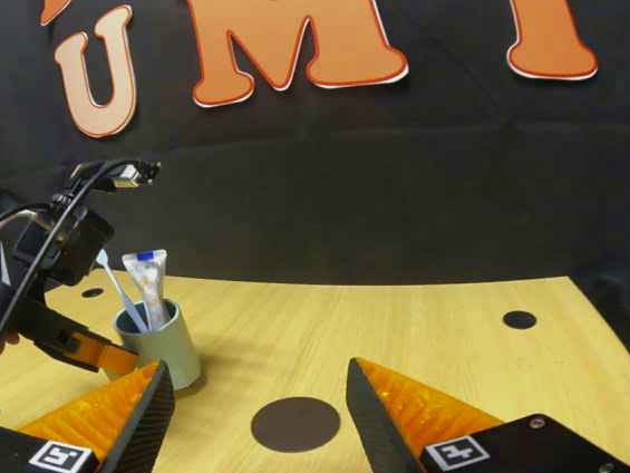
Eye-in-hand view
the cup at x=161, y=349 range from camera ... 31.0 cm
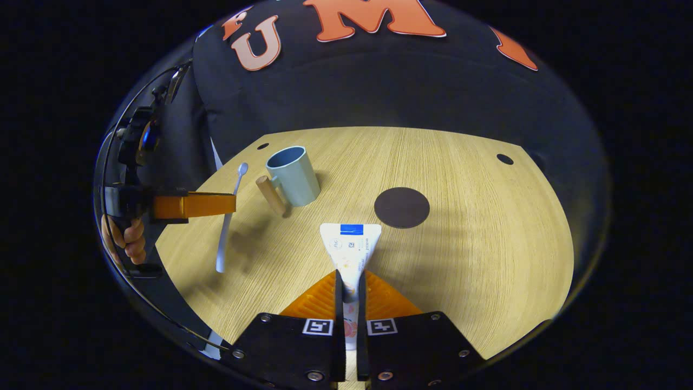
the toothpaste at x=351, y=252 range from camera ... 13.7 cm
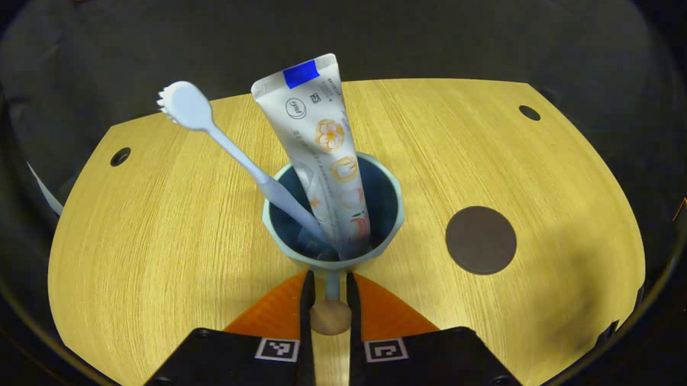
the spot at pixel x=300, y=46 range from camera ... 31.3 cm
